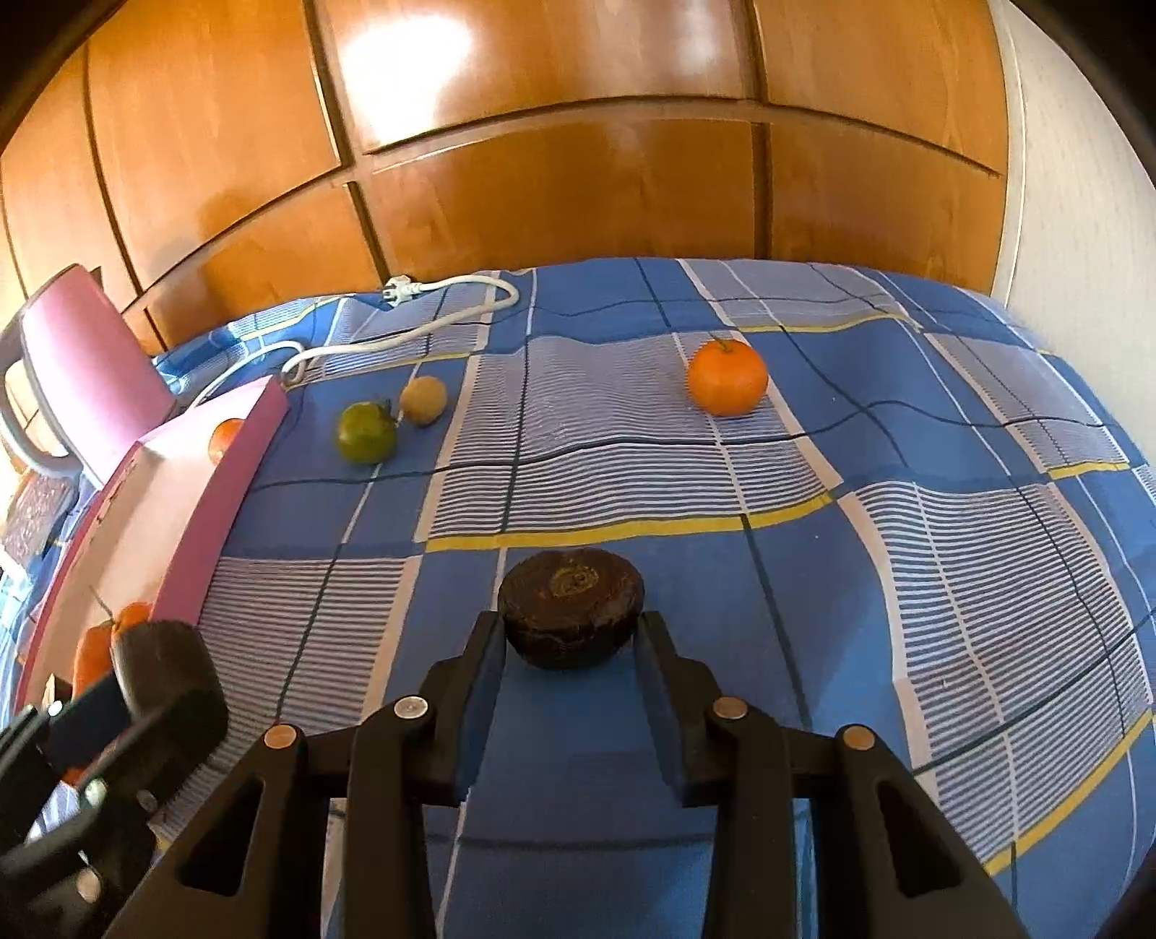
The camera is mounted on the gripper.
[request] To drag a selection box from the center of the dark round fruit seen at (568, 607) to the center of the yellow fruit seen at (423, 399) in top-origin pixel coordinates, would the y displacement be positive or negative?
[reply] negative
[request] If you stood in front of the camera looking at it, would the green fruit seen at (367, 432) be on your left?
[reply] no
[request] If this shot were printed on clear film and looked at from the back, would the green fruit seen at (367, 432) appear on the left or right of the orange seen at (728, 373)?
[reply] right
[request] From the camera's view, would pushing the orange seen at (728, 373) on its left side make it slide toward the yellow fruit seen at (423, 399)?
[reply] no
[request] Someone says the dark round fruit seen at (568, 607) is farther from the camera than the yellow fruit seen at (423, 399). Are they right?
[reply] no
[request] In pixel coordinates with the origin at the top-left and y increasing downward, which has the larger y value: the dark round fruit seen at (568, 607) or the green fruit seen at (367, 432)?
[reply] the dark round fruit
